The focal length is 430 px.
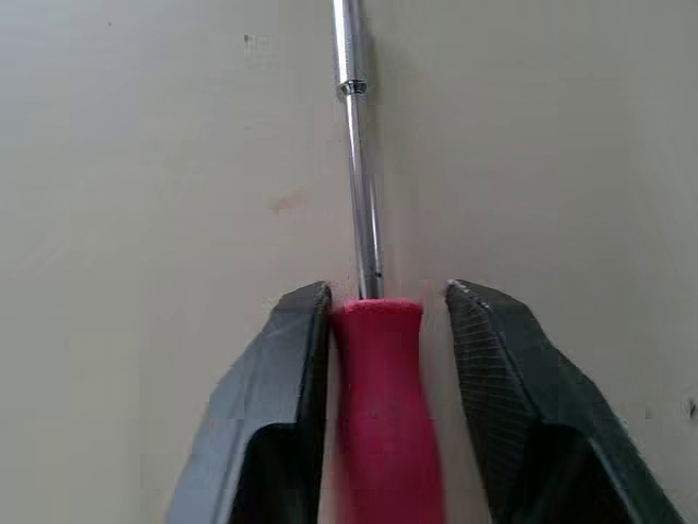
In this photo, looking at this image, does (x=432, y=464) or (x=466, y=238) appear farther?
(x=466, y=238)

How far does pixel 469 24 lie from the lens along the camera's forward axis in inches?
4.57

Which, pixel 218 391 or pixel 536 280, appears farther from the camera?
pixel 536 280

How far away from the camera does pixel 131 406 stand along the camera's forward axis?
0.315 ft

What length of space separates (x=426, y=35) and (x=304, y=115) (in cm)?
4.0

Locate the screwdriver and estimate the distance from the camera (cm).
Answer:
(364,219), 9.9 cm

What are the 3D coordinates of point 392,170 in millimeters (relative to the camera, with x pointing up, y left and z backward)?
(22, -10, -107)

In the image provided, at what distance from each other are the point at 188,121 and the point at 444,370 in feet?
0.30

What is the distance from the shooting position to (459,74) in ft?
0.37

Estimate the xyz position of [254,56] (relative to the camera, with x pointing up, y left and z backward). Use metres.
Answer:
(0.055, 0.026, -0.116)

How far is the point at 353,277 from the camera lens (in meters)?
0.10

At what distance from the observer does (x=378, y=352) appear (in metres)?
0.09

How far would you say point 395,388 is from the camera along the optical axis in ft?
0.28

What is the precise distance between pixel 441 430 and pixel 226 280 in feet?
0.20

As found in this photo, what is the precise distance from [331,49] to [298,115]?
2.0 cm

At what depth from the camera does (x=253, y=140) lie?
0.11 meters

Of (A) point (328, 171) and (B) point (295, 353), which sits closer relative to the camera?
(B) point (295, 353)

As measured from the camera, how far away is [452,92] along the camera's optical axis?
11.1 centimetres
